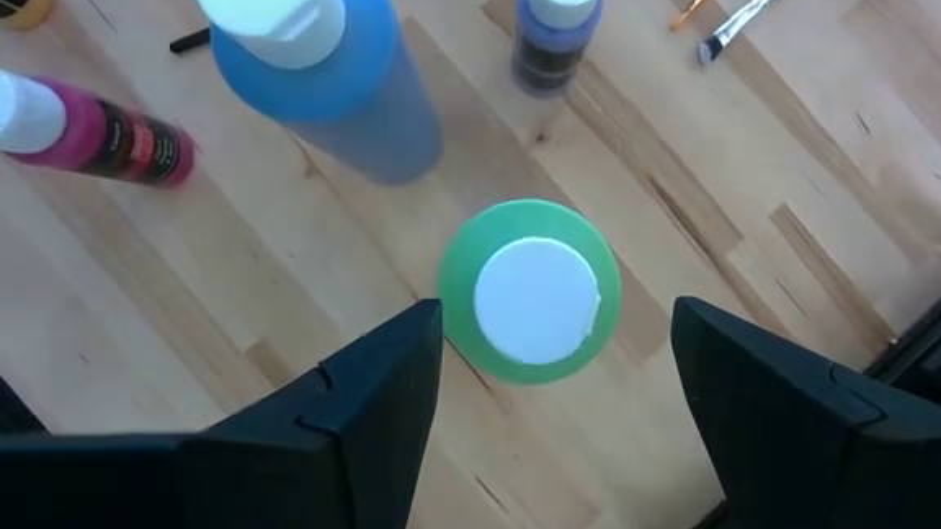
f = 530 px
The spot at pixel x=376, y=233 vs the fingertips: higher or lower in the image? higher
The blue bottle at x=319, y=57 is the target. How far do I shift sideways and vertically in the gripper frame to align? 6.1cm to the left; 5.1cm up
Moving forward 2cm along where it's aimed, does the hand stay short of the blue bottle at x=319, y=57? yes
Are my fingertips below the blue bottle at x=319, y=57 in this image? yes
